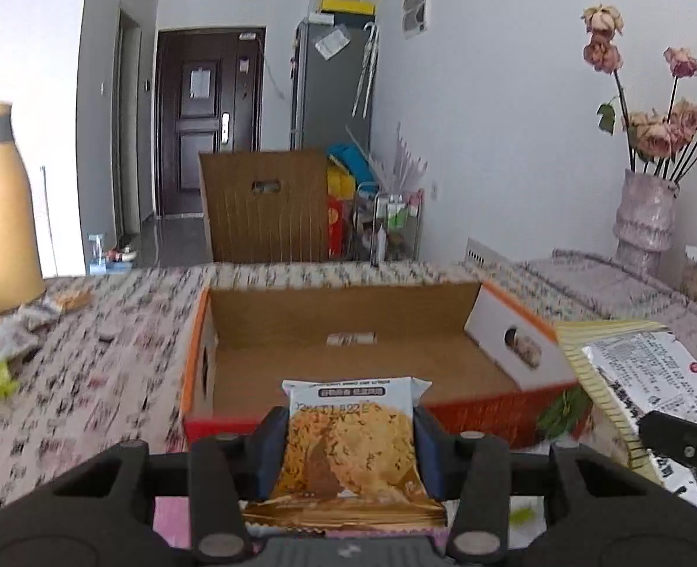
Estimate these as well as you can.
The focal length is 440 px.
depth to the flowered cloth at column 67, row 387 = 36.7 cm
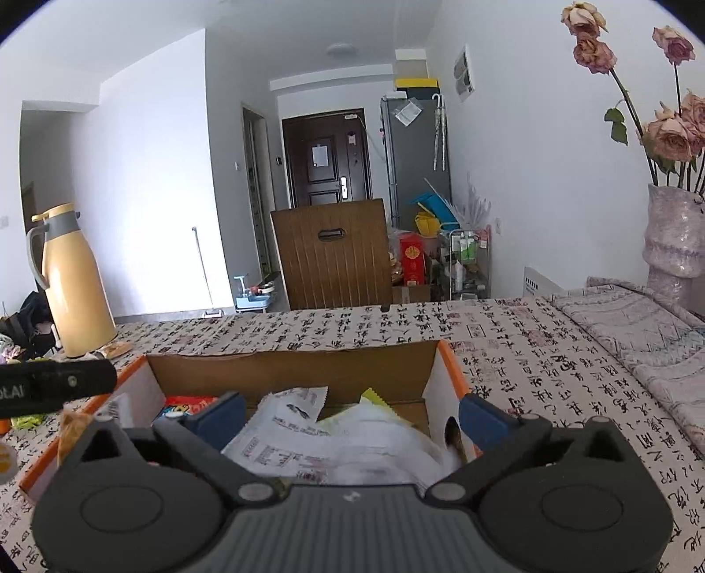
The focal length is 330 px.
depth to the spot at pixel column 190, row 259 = 263.8 cm
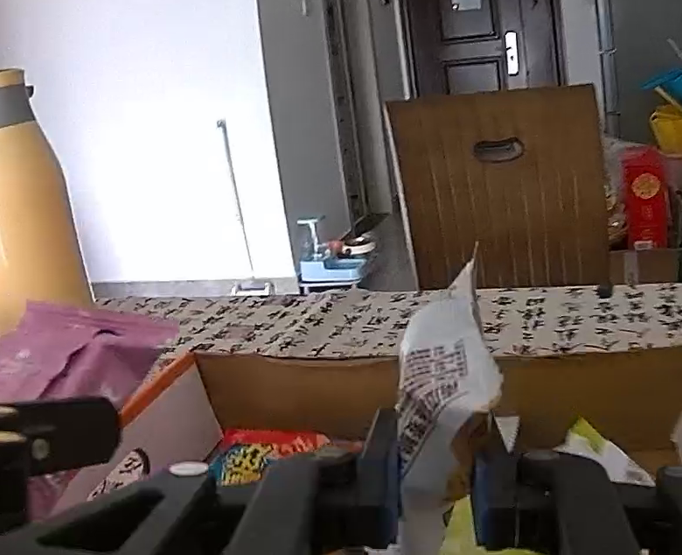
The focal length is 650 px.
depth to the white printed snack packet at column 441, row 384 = 12.0 cm
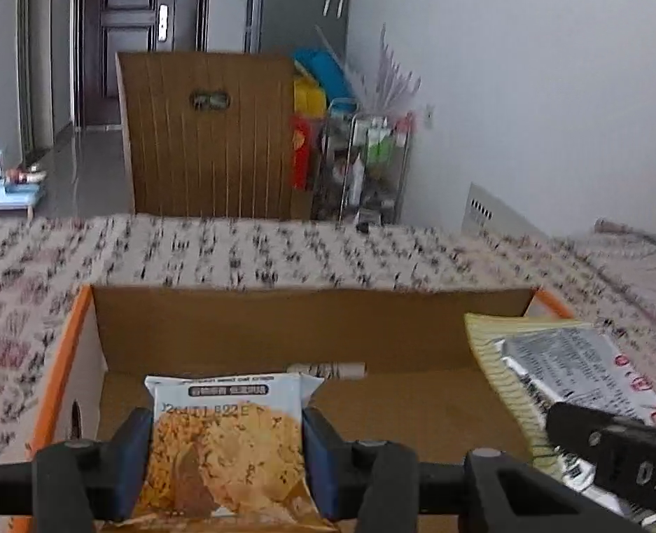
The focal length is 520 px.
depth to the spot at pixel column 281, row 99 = 114.1 cm
